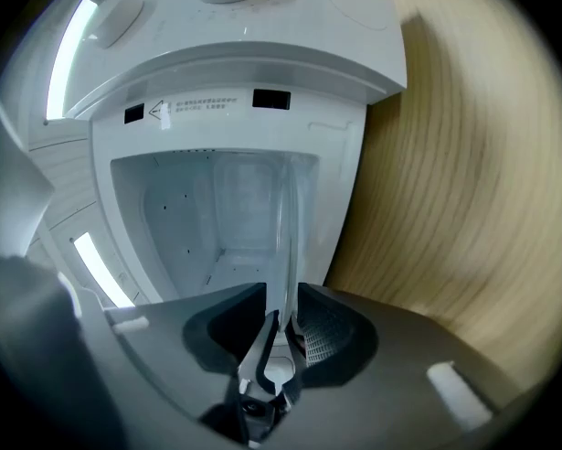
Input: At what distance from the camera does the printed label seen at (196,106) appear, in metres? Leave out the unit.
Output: 0.058
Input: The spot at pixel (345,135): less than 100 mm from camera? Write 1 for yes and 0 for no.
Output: 1
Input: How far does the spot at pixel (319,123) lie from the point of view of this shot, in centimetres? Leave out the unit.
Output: 6.8
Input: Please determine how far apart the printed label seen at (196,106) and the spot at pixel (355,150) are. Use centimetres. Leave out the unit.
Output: 10.2
